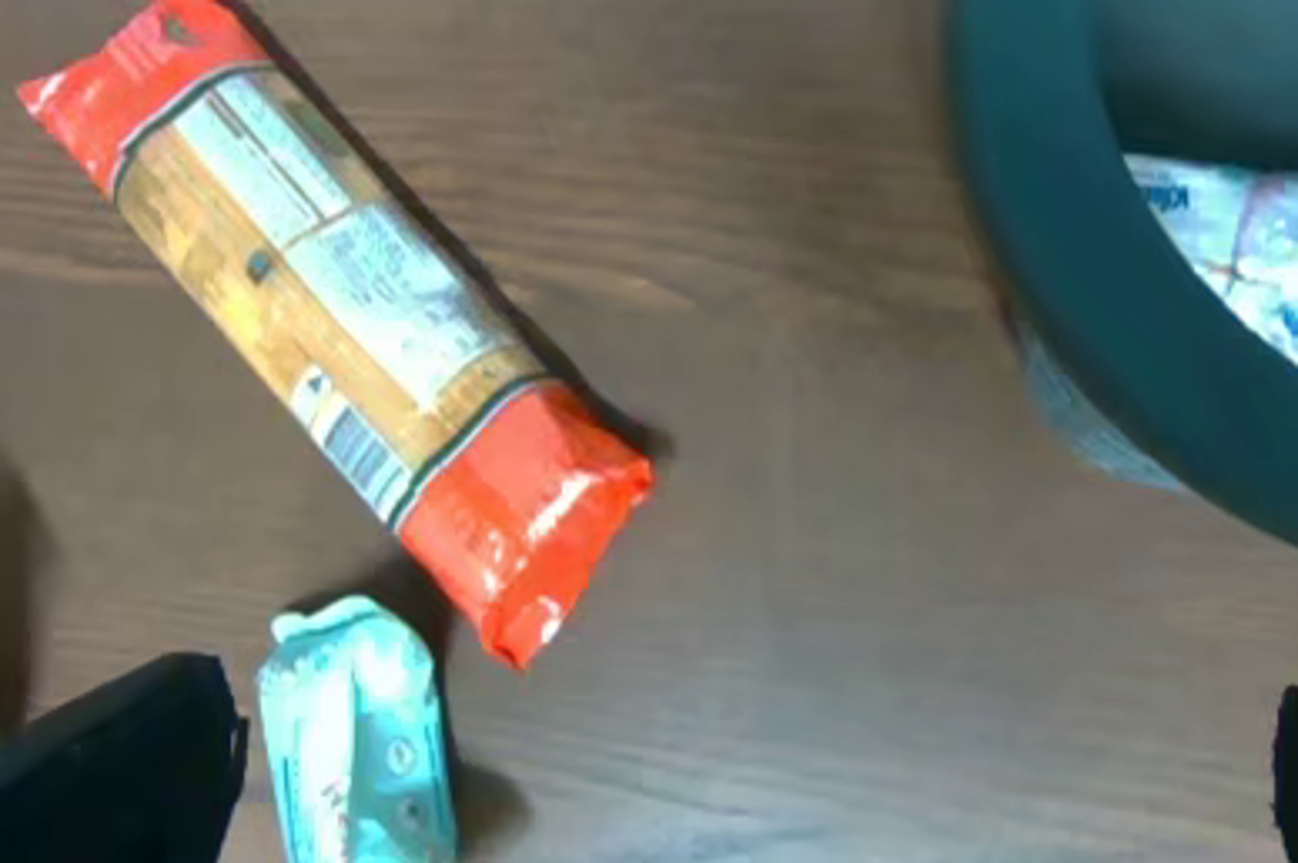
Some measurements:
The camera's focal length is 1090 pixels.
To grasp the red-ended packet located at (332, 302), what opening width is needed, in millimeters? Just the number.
85
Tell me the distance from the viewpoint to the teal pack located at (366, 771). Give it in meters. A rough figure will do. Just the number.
0.35
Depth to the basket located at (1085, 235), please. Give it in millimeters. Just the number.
132
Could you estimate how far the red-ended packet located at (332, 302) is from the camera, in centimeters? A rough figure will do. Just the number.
39
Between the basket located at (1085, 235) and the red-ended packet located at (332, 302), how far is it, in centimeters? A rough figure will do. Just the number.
32
